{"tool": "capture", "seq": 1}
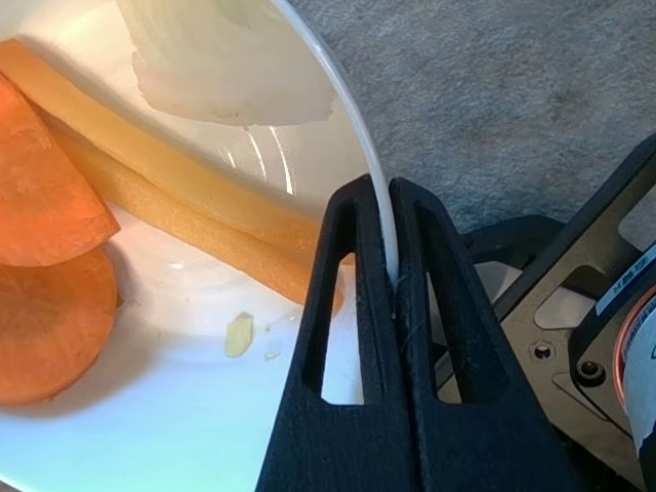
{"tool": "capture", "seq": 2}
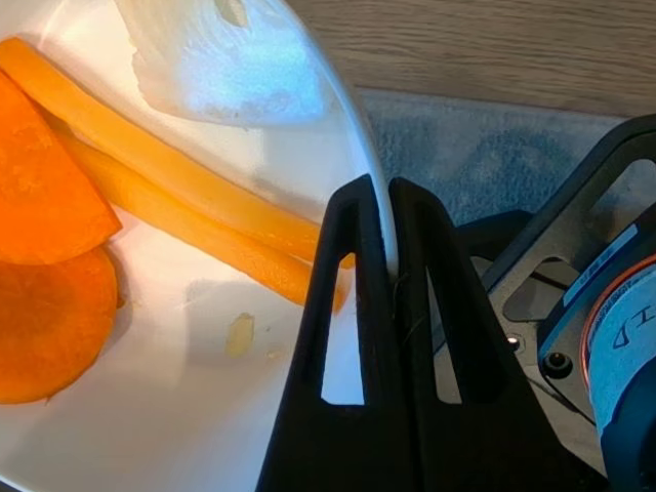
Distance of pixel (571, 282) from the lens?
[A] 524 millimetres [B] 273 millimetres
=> B
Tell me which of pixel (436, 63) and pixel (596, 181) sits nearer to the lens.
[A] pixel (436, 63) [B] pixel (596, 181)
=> B
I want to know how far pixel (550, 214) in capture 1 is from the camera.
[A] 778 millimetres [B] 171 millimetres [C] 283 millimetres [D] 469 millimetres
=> A
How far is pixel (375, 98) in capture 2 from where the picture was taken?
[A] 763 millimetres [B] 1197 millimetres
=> A
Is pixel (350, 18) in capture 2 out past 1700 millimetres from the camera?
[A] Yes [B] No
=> B
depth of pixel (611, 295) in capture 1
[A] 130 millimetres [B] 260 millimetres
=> B
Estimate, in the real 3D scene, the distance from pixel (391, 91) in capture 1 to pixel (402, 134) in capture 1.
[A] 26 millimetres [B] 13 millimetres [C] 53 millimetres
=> C
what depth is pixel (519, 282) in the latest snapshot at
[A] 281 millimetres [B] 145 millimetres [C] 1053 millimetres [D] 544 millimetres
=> A
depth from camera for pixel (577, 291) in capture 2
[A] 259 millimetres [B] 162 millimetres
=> A
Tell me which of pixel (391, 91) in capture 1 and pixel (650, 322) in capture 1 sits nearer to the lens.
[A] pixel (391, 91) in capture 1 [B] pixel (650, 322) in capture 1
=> B
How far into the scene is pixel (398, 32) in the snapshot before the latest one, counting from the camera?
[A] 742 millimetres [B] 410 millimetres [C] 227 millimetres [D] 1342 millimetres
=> A
